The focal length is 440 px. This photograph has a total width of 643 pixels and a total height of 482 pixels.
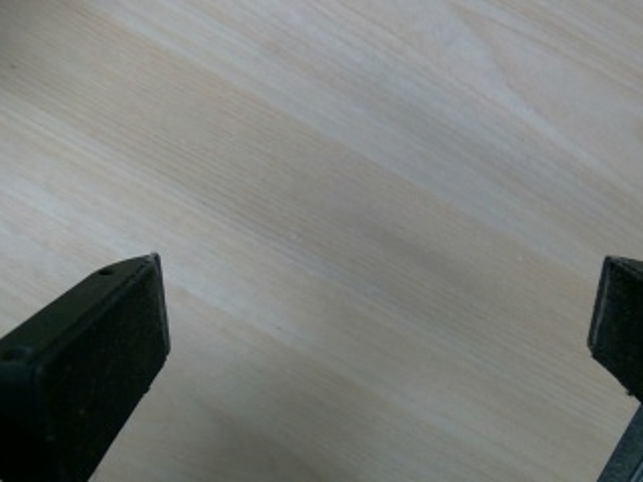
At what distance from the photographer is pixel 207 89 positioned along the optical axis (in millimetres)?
177

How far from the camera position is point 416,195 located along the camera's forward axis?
6.95 inches

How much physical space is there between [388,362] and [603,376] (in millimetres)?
91

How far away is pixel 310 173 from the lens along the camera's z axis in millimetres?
177

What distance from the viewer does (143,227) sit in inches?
7.10

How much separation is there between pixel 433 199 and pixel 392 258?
0.095 ft

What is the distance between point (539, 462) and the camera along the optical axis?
18.0 centimetres

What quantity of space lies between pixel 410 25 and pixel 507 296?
0.12 metres

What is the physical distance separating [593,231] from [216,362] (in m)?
0.17

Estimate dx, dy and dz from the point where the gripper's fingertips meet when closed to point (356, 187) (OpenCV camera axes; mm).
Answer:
(1, -28, 65)

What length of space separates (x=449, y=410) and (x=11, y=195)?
20.0 centimetres

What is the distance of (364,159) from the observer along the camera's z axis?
0.18m

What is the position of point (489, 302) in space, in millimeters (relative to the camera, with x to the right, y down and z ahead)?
(69, 25, 178)

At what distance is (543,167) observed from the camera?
17.4 cm

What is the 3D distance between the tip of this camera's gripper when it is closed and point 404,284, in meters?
0.07

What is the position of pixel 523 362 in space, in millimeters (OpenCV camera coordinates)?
(84, 51, 178)

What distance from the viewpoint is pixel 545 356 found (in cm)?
17.8

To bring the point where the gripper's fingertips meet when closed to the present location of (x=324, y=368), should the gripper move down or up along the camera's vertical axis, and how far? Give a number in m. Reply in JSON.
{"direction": "down", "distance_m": 0.046}

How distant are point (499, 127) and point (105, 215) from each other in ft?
0.54

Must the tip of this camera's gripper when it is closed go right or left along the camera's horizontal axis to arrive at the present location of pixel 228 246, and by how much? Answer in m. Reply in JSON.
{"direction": "left", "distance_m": 0.051}

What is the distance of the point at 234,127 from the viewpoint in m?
0.18

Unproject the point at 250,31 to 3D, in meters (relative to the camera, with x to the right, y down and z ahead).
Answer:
(-0.028, -0.084, 0.176)
